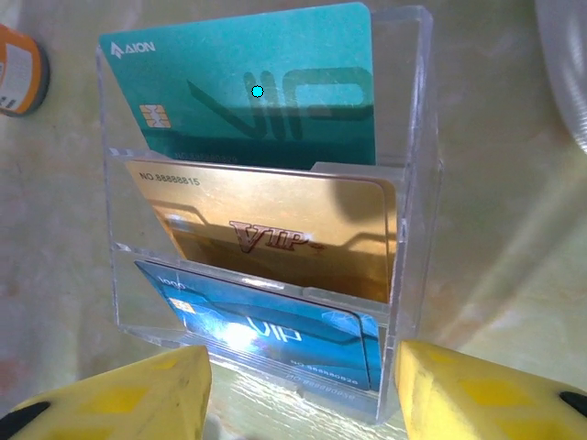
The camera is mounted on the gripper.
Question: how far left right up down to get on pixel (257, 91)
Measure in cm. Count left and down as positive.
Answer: [+1.3, -6.3]

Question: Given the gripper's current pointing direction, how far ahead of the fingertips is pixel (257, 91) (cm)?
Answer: 3.6

